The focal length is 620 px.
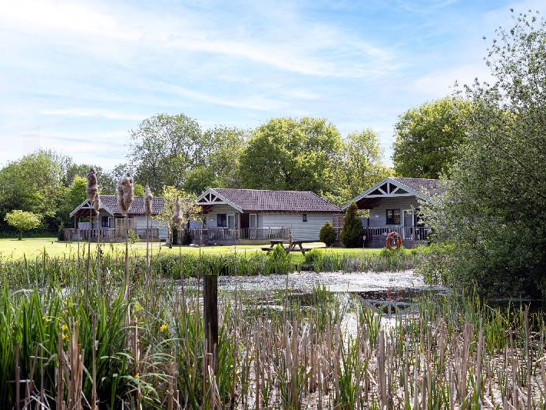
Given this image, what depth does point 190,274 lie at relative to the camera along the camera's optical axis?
1771cm

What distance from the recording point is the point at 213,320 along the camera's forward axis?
445cm

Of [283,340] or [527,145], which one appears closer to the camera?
[283,340]

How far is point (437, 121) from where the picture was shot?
54749 millimetres

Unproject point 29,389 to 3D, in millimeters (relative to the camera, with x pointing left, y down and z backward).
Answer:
(1309, 991, -3328)

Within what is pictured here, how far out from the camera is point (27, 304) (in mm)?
4213

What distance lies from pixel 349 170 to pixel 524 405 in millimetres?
63187

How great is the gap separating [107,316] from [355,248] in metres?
30.6

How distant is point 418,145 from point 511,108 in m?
41.7

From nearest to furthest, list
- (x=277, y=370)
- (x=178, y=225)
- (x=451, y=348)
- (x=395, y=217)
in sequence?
(x=178, y=225) < (x=277, y=370) < (x=451, y=348) < (x=395, y=217)

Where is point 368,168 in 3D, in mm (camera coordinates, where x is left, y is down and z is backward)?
(-10153, -3850, -66361)

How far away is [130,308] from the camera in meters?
4.73

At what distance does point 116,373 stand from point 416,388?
200 centimetres

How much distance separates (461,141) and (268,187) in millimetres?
18792

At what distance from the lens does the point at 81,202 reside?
62.5 m

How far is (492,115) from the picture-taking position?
1451cm

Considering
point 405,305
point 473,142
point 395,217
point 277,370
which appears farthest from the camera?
point 395,217

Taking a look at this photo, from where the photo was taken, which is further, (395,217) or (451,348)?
(395,217)

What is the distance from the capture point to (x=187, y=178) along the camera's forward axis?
72.2 meters

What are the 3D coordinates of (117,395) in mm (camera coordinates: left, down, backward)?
(1084, 1325, -4329)

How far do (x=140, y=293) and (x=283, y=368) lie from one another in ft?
4.86

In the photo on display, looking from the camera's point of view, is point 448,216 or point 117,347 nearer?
point 117,347

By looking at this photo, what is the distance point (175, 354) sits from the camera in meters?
4.31
